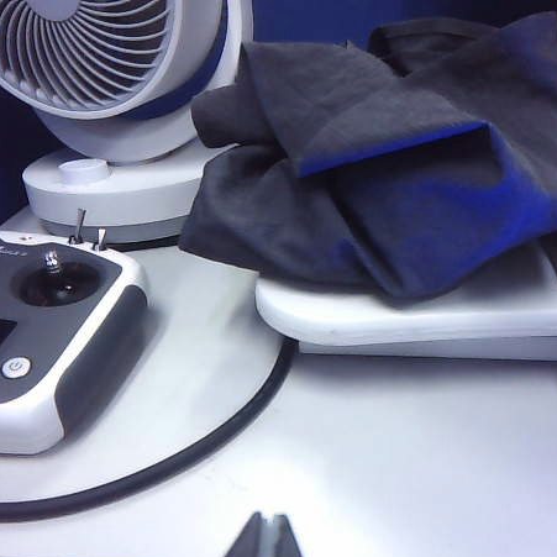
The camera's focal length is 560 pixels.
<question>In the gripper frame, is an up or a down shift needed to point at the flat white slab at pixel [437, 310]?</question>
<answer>down</answer>
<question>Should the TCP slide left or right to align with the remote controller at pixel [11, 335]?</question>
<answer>left</answer>
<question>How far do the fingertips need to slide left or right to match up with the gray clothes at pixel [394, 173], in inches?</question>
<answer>1.7 inches to the right</answer>
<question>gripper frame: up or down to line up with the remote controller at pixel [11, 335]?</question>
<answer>down</answer>
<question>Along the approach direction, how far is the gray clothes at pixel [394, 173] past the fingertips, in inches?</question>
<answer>8.3 inches</answer>
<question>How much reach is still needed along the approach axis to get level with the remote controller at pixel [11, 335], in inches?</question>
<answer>7.4 inches</answer>
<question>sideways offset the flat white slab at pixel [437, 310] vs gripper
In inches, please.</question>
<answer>2.7 inches to the right</answer>
